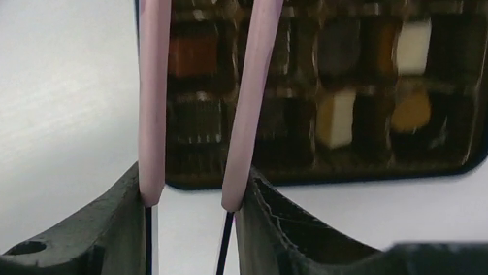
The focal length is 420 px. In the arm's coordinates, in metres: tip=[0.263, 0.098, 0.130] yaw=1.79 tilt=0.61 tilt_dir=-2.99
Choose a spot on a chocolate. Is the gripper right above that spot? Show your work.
Chocolate: pixel (340, 40)
Spot straight below the gripper: (187, 107)
Error right in the picture ≈ 0.083 m
Error up in the picture ≈ 0.036 m
Picture right, in the arm's axes = (cos(yaw), sin(yaw)) = (cos(1.79), sin(1.79)) = (-0.217, 0.976)
Picture up, in the arm's axes = (-sin(yaw), cos(yaw)) = (-0.976, -0.217)
Move = error right × picture right + error up × picture up = 0.083 × (-0.217, 0.976) + 0.036 × (-0.976, -0.217) = (-0.053, 0.073) m
Goal = tip + move = (0.263, 0.098) + (-0.053, 0.073) = (0.210, 0.171) m
Length of the move = √((-0.053)² + 0.073²) = 0.090 m
Lined up (within 0.02 m)? 0.090 ≥ 0.02, so no
